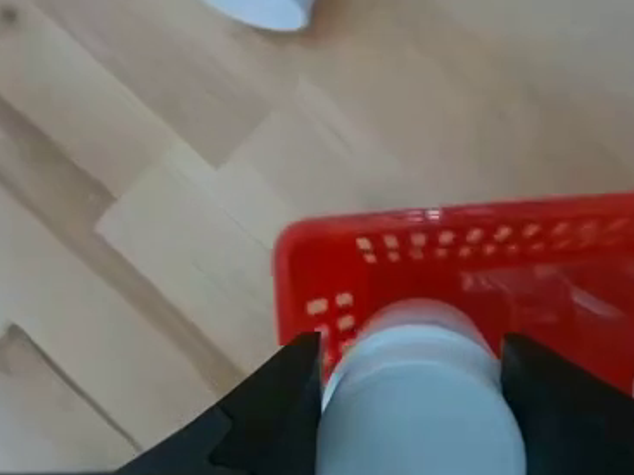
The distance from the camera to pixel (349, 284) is 15.5cm.
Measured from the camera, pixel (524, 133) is 17.6cm away.
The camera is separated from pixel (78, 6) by 20.1cm.
